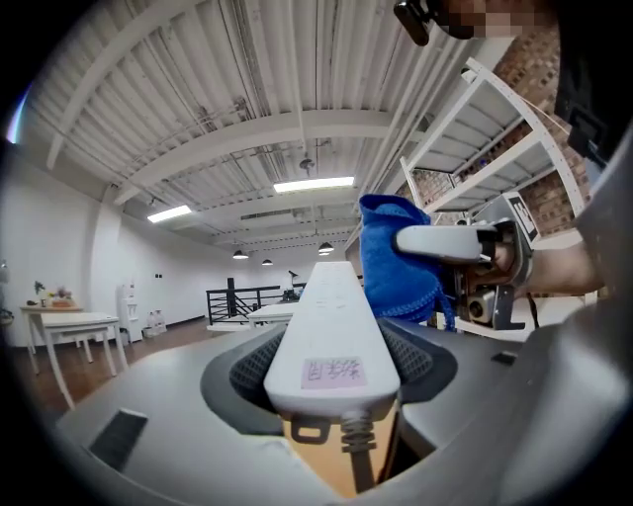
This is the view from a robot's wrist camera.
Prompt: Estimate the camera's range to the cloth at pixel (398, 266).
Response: About 10.2 centimetres.

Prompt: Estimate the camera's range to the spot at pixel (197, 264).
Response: About 342.8 centimetres.

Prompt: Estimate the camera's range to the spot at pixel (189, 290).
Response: About 303.2 centimetres.

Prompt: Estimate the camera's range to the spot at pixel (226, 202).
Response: About 286.8 centimetres.

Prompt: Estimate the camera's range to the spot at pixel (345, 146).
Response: About 197.8 centimetres.

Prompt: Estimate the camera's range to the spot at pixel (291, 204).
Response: About 299.1 centimetres.

